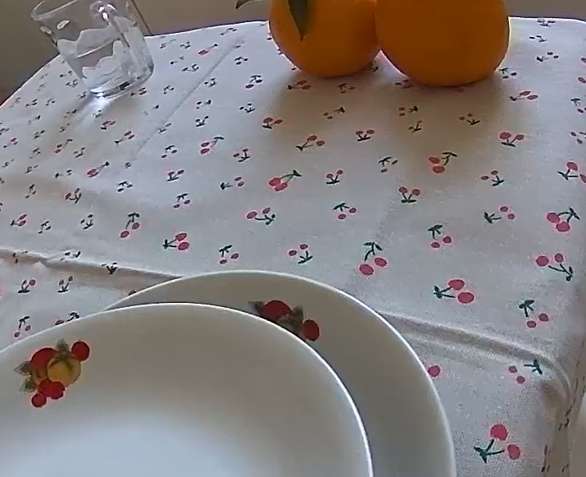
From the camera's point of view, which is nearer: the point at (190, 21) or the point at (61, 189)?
point at (61, 189)
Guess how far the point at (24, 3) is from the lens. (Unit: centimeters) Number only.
150.9
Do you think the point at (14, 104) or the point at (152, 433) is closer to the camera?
point at (152, 433)
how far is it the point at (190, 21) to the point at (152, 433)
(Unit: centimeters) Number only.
134.7
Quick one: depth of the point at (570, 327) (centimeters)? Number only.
22.7
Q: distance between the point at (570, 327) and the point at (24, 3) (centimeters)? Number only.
168.5
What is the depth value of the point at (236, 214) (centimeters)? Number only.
32.8
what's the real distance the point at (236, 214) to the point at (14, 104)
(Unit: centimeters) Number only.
38.8
